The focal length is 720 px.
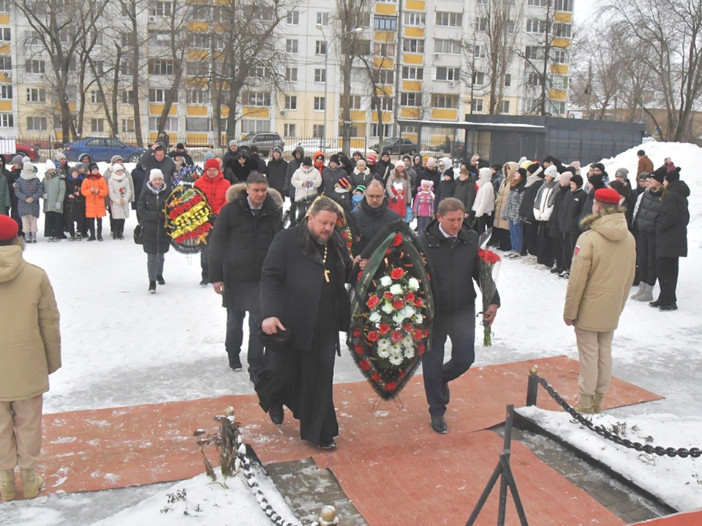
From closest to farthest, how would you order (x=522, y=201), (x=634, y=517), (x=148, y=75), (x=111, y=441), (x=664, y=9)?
(x=634, y=517) < (x=111, y=441) < (x=522, y=201) < (x=664, y=9) < (x=148, y=75)

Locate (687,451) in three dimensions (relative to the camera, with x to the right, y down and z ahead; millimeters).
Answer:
(2283, 1281, 4833)

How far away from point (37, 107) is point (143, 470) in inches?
2461

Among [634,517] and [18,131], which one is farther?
[18,131]

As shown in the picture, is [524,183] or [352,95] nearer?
[524,183]

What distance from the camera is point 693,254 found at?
15.6 meters

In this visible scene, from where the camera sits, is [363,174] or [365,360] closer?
[365,360]

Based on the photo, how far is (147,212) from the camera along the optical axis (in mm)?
10836

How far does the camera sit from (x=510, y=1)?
48.3 m

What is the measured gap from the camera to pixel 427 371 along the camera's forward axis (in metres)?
6.05

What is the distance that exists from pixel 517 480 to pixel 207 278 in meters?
7.23

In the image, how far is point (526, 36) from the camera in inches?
2559

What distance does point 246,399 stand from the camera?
676 centimetres

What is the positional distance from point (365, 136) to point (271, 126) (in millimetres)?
8638

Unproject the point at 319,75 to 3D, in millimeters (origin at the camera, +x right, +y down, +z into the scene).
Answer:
(-2849, -16887, 65175)

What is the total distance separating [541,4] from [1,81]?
1877 inches

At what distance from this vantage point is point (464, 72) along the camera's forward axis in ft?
216

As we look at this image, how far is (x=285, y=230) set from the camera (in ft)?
18.3

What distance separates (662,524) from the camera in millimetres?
4097

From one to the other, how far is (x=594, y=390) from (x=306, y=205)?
10.3 feet

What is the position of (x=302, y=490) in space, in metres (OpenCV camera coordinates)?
(-0.33, 1.55, 4.92)

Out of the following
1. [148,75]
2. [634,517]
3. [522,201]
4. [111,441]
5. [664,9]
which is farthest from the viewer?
[148,75]

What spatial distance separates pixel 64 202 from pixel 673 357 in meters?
13.0
